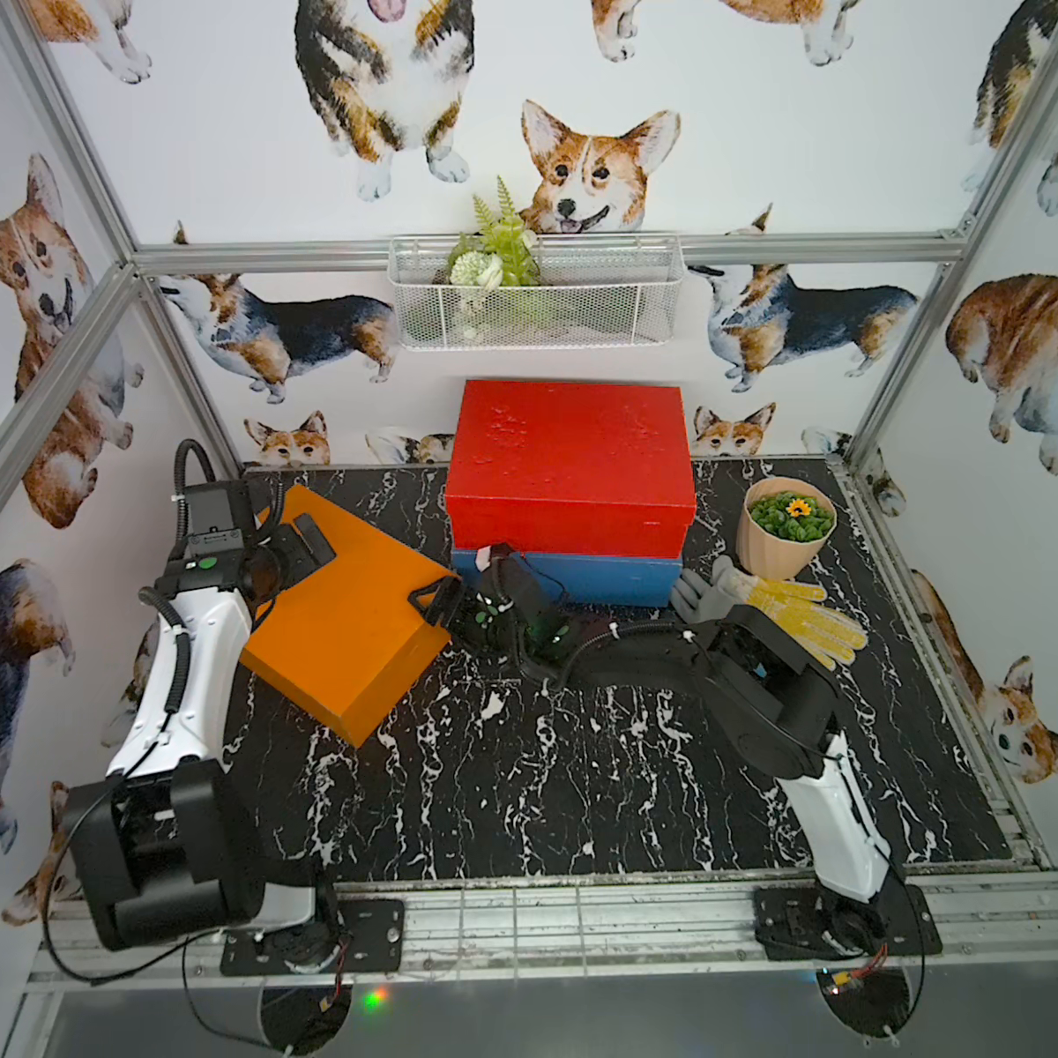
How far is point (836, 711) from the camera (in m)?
0.575
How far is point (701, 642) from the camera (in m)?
0.601
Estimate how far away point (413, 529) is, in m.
1.142
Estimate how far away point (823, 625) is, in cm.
100.4
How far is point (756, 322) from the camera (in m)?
1.074
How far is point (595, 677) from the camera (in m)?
0.689
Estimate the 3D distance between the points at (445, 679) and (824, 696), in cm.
54.8
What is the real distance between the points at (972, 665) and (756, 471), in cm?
45.9
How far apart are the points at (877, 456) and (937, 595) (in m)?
0.290
